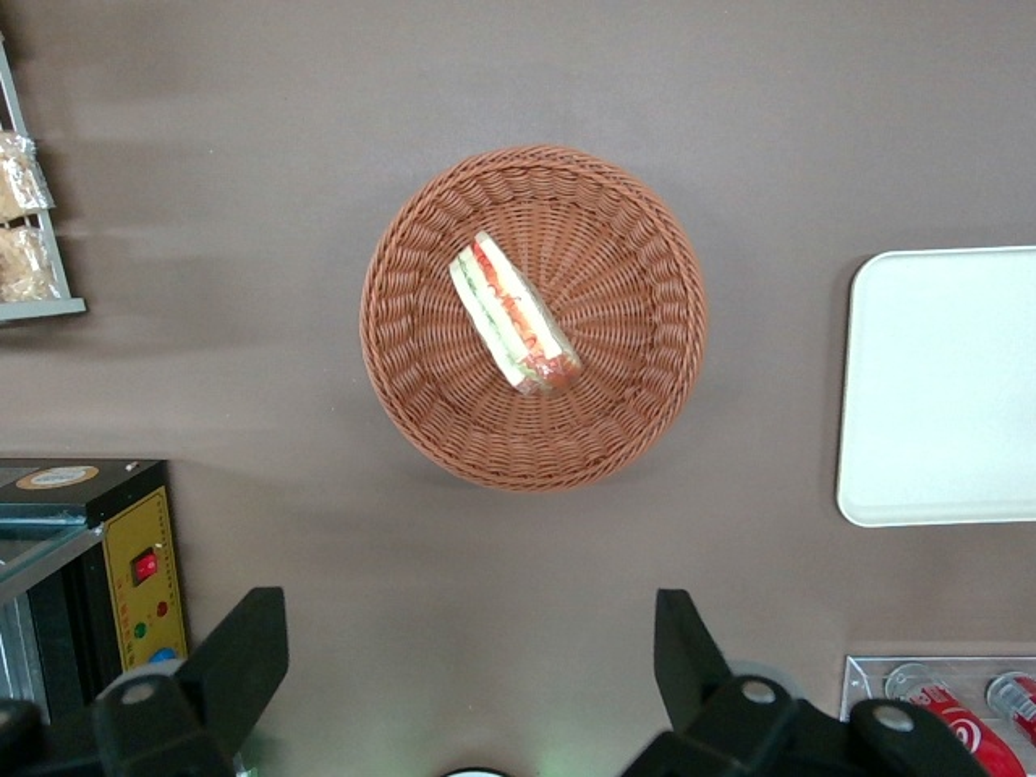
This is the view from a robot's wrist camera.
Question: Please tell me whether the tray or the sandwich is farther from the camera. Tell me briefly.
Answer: The tray is more distant.

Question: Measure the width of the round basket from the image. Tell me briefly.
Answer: About 29.1 centimeters, judging by the image.

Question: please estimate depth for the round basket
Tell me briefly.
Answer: Depth: 56.6 centimeters.

